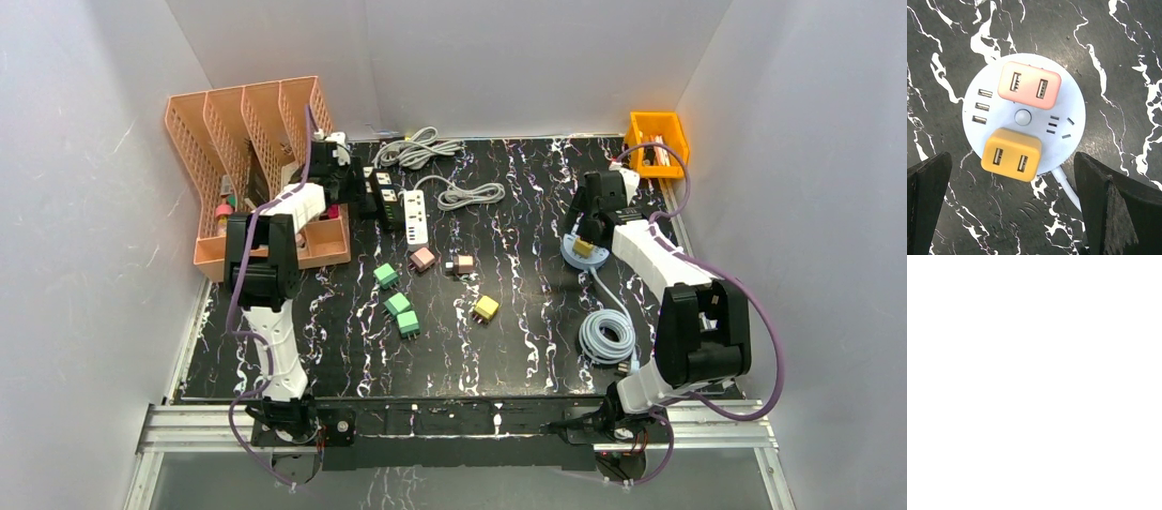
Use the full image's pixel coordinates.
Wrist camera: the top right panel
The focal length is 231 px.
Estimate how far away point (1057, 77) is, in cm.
15.1
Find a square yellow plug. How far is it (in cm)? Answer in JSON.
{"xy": [1011, 154], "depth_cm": 16.4}
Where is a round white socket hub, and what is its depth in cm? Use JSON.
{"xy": [1074, 114], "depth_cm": 19.9}
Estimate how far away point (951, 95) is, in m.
0.23
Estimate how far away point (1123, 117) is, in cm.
22.6
